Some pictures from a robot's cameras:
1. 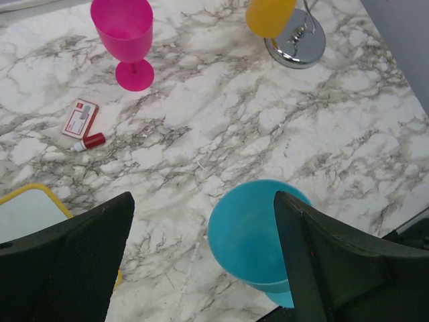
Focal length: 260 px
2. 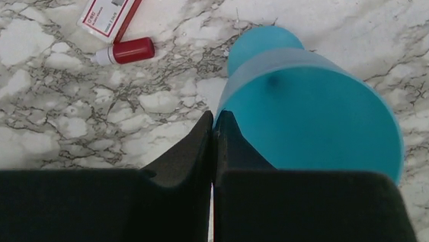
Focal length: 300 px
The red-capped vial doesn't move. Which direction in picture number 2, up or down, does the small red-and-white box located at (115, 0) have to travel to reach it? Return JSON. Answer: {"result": "down"}
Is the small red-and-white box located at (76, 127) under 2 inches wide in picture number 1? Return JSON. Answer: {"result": true}
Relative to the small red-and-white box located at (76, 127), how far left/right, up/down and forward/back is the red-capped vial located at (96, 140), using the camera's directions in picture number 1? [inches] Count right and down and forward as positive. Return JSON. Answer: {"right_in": 1.3, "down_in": 0.9, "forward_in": 0.1}
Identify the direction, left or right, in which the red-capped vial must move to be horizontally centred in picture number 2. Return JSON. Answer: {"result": "right"}
